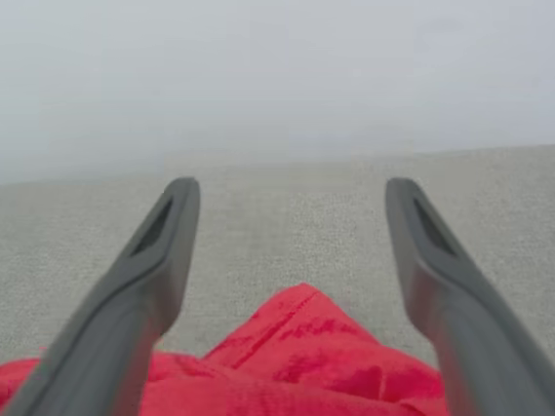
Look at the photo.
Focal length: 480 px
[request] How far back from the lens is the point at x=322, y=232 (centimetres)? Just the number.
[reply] 35.2
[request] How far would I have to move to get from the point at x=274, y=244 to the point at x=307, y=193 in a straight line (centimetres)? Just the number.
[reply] 7.1
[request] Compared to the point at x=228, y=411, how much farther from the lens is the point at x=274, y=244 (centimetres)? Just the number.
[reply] 15.4
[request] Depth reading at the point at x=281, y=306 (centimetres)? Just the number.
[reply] 27.9
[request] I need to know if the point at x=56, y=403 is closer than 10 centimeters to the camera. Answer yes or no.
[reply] Yes
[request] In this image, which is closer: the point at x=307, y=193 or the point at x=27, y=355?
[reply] point at x=27, y=355
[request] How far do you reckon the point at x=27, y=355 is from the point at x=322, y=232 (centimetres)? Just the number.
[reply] 20.6
